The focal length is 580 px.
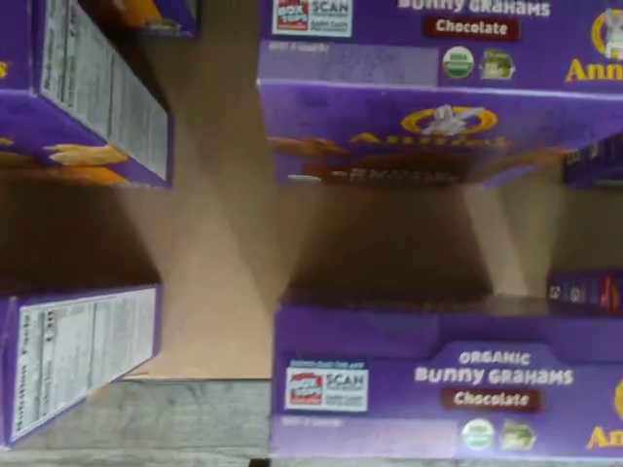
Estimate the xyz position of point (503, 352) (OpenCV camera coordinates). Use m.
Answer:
(0.056, 0.033, 0.181)

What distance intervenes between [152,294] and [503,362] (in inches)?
9.12

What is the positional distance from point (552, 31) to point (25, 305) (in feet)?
0.626

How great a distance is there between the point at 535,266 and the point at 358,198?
126 millimetres

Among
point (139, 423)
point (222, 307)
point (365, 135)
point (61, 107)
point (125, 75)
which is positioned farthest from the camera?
point (139, 423)

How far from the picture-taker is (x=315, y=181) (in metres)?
0.366

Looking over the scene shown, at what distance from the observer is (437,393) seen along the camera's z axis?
0.588 ft

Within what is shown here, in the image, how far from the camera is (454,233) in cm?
38.9

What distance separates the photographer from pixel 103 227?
376 mm

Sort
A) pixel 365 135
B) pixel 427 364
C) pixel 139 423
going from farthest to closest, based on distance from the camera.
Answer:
pixel 139 423 → pixel 365 135 → pixel 427 364

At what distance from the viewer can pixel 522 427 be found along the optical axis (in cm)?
18.1

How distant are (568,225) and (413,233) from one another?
0.105 metres

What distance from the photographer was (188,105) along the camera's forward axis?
38.1 cm

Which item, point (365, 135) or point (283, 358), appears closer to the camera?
point (283, 358)

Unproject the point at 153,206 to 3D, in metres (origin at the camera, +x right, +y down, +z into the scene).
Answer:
(-0.107, -0.024, 0.378)

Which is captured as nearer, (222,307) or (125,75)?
(125,75)

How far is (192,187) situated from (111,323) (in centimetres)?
13.0

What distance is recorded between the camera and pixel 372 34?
189 mm

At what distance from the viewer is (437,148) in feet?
0.856

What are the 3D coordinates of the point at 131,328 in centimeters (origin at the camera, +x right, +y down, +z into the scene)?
(-9.9, 4.4, 30.9)

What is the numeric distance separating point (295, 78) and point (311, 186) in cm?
19.7

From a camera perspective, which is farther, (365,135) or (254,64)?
(254,64)

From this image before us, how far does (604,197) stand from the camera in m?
0.398
